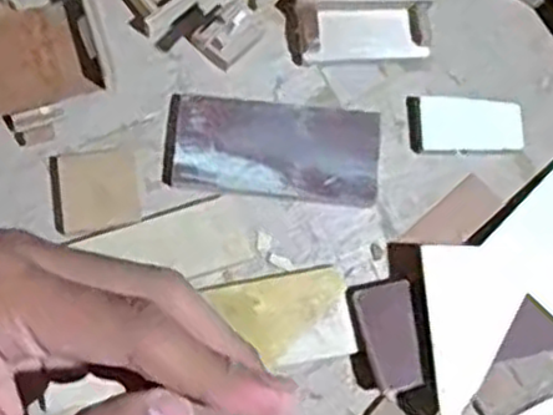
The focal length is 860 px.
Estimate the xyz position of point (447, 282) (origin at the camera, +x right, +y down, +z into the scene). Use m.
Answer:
(0.152, 0.067, 0.796)

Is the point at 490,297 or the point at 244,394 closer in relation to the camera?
the point at 244,394

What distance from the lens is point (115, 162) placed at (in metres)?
0.83

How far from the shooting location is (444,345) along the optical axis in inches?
30.31

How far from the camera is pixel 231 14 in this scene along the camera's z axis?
803mm

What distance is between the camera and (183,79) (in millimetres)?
845

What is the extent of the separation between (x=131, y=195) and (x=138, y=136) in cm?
5.8

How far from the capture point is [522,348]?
2.599ft

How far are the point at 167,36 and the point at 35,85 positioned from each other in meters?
0.14

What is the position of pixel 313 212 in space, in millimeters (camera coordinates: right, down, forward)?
(34, 5, 825)

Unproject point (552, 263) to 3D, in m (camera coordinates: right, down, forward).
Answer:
(0.253, 0.052, 0.834)

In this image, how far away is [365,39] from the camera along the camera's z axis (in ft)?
2.87

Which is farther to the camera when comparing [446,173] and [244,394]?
[446,173]

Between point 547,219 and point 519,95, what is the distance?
12.9cm

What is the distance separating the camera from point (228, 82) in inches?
33.43

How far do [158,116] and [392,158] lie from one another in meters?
0.23

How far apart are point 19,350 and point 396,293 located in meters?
0.60

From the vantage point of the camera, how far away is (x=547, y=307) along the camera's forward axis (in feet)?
2.64

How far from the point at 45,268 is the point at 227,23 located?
0.60 meters

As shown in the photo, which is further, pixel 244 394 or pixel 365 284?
pixel 365 284

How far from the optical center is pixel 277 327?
0.78 metres
